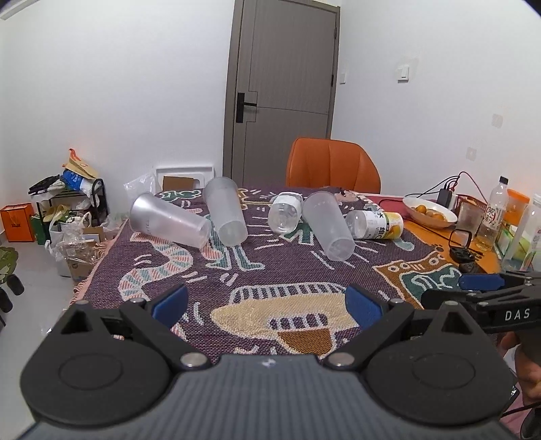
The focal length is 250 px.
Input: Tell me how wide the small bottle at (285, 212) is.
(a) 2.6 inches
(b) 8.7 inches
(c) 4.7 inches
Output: (a) 2.6 inches
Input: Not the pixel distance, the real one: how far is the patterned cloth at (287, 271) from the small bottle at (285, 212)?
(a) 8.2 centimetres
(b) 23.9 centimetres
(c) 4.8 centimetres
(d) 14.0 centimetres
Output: (d) 14.0 centimetres
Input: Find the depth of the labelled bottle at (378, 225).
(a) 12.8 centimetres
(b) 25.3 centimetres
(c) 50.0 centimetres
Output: (c) 50.0 centimetres
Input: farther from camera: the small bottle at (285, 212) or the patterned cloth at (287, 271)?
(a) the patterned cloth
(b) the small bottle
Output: (b) the small bottle
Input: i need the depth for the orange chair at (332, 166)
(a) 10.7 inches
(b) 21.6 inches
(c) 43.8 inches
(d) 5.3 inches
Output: (c) 43.8 inches
